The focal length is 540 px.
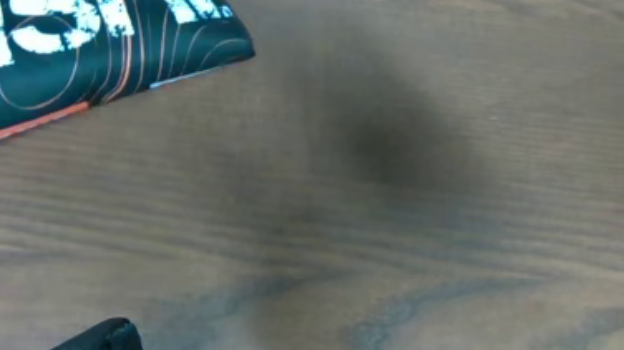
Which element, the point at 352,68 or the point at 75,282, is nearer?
the point at 75,282

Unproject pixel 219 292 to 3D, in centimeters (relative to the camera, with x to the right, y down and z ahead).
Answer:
(-4.5, 6.0, 28.8)

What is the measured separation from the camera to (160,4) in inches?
12.34

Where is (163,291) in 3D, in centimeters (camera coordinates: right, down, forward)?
(-7.3, 5.8, 28.9)

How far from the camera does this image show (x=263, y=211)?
302 mm

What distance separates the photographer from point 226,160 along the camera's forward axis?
0.312 metres

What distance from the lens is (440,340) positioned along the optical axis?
27.6cm

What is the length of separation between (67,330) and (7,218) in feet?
0.224

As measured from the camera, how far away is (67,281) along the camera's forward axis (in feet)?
0.957

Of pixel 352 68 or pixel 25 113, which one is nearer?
pixel 25 113

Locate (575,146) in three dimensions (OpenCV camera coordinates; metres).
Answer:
(0.162, -0.017, 0.312)

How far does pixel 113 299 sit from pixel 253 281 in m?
0.068

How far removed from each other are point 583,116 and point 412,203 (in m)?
0.127

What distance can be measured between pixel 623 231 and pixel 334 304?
17.3cm

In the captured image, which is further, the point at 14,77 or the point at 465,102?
the point at 465,102

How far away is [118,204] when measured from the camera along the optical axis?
305mm

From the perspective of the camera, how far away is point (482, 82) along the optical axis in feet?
1.077

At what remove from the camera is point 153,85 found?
32.1 centimetres

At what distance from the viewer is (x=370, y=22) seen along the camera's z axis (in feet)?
1.130

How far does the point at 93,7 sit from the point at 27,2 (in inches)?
1.26

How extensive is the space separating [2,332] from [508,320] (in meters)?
0.249
